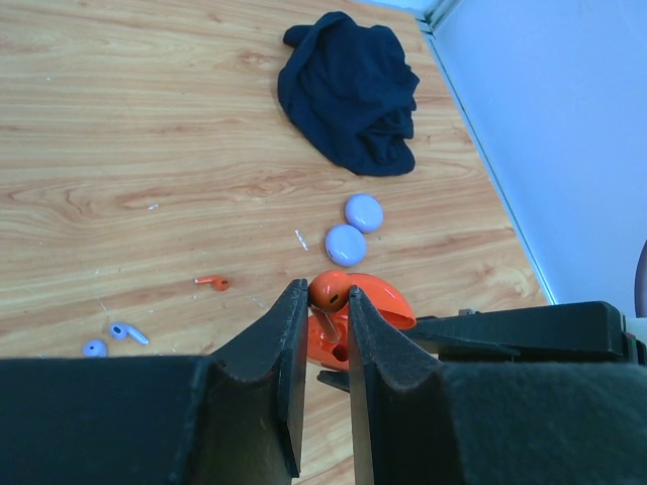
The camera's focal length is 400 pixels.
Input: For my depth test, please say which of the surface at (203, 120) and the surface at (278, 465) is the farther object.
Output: surface at (203, 120)
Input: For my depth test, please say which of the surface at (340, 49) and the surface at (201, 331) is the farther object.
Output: surface at (340, 49)
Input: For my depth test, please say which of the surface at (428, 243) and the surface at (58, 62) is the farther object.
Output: surface at (428, 243)
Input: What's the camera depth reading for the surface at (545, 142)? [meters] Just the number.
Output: 0.666
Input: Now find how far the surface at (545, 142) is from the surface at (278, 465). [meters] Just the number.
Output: 0.736
